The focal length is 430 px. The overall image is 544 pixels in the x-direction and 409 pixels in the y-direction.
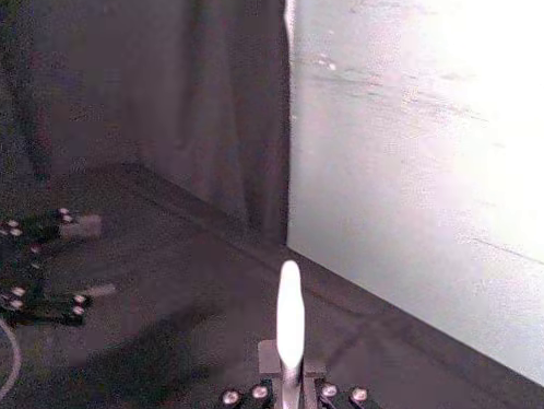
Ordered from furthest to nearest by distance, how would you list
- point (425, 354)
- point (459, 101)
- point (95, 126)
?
1. point (95, 126)
2. point (459, 101)
3. point (425, 354)

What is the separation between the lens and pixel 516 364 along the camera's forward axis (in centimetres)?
72.7

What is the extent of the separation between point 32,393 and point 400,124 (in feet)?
2.08

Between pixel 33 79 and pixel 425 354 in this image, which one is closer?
pixel 425 354

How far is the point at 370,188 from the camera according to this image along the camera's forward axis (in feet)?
2.68

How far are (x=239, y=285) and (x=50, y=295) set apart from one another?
0.22 meters

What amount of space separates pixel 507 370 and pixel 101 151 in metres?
0.72

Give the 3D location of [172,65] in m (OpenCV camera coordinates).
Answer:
(-0.186, -0.260, 0.789)

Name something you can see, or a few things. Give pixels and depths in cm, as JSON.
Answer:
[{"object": "spoon", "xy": [291, 313], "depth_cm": 15.3}]

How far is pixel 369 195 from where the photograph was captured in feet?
2.70

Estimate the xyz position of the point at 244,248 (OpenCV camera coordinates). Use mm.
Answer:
(-37, 58, 569)

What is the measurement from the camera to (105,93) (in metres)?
0.76

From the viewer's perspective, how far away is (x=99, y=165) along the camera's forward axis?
82.1cm

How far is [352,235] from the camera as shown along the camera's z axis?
0.89 meters

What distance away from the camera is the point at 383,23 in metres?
0.69

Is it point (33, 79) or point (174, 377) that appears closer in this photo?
point (174, 377)

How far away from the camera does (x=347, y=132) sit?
81.2cm

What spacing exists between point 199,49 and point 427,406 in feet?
2.24
